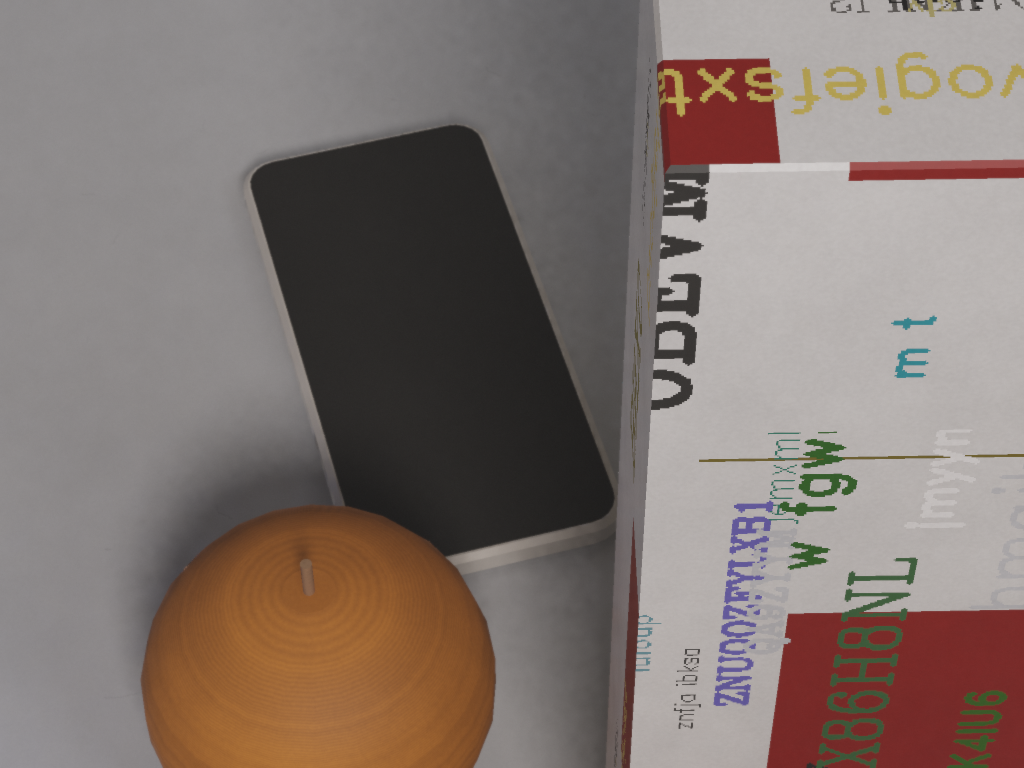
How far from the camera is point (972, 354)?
39.9 cm

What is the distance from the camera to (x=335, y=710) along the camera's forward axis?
1.830 feet

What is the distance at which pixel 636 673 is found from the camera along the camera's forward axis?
1.538 ft

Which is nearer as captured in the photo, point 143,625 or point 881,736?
point 881,736

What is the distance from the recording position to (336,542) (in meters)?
0.577

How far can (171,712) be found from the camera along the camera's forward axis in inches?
22.48

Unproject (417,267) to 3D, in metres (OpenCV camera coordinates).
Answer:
(-0.025, -0.031, 0.707)

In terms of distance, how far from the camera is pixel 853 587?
0.448 m

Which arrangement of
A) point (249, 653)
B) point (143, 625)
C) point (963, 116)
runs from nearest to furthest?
1. point (963, 116)
2. point (249, 653)
3. point (143, 625)

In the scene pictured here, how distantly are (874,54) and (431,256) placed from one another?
33.8cm

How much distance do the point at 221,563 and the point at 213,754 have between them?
4.2 cm

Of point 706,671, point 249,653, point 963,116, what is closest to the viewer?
point 963,116

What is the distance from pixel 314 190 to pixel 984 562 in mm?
321

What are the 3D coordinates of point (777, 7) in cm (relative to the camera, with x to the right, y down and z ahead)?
(3.8, -5.4, 38.5)

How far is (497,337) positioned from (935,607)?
255 millimetres

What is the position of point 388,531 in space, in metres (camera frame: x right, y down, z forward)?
(-0.027, 0.032, 0.586)

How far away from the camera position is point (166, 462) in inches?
26.71

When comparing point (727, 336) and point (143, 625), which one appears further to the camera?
point (143, 625)

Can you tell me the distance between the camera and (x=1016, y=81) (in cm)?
37.6

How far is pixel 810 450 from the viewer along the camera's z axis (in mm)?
418

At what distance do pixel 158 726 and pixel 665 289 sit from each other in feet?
0.763

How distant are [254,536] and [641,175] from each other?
0.616 ft
